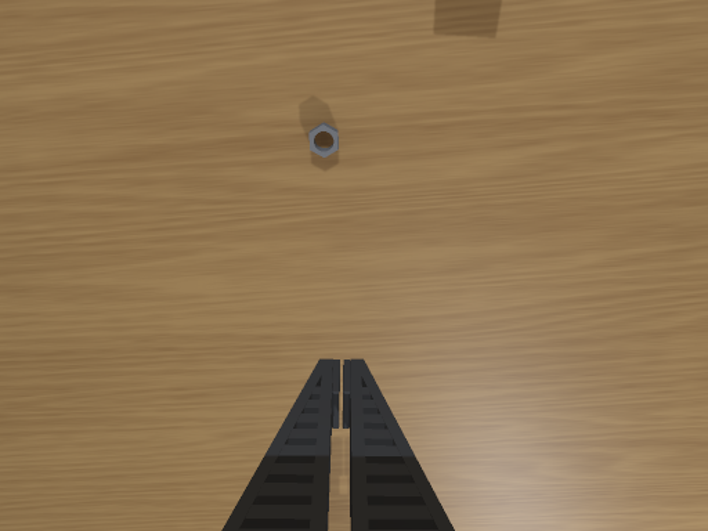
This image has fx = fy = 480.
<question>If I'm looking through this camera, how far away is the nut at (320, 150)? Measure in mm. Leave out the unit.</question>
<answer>218</answer>
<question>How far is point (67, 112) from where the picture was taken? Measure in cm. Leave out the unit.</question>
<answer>21.5</answer>
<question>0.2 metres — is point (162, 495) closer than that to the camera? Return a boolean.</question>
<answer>False</answer>
